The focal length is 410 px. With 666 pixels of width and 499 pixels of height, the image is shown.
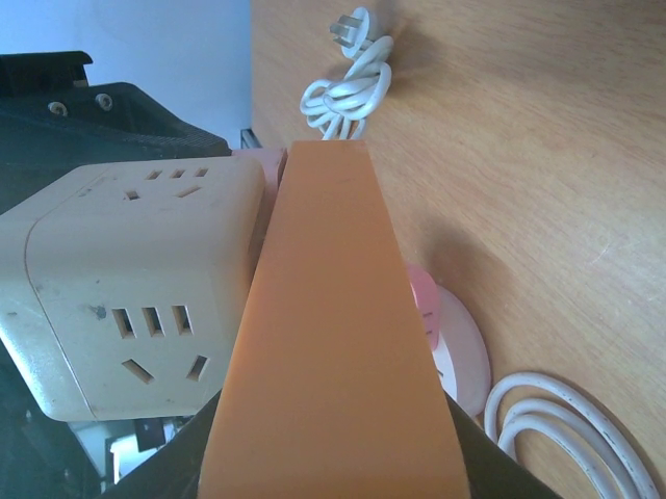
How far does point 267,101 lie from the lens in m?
0.616

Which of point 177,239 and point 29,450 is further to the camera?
point 29,450

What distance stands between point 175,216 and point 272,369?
0.150ft

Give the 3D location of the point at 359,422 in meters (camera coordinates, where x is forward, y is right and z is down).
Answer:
(0.063, 0.005, 0.027)

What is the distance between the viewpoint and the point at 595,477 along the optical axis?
18.3 cm

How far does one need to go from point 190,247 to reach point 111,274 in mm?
18

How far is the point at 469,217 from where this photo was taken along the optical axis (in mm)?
256

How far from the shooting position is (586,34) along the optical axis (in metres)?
0.170

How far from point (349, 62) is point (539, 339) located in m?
0.274

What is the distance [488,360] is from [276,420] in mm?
232

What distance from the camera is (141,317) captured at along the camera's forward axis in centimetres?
9.4

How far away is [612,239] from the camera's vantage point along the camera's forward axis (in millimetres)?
175

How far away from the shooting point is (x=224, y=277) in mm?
92

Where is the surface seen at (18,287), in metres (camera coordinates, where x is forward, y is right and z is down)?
(0.088, -0.068, 0.009)

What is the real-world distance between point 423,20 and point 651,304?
0.208 m

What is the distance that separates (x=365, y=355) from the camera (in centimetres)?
7.4

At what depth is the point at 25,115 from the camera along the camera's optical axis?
0.137 meters

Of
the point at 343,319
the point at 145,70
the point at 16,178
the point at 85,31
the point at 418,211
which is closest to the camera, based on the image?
the point at 343,319

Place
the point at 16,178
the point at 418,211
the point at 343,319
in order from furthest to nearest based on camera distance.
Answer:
the point at 418,211 → the point at 16,178 → the point at 343,319

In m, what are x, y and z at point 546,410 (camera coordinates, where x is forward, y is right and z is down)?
(0.216, 0.116, 0.087)

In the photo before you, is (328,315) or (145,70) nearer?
(328,315)

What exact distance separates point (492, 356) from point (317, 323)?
0.704 feet

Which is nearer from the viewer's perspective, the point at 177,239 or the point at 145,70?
the point at 177,239
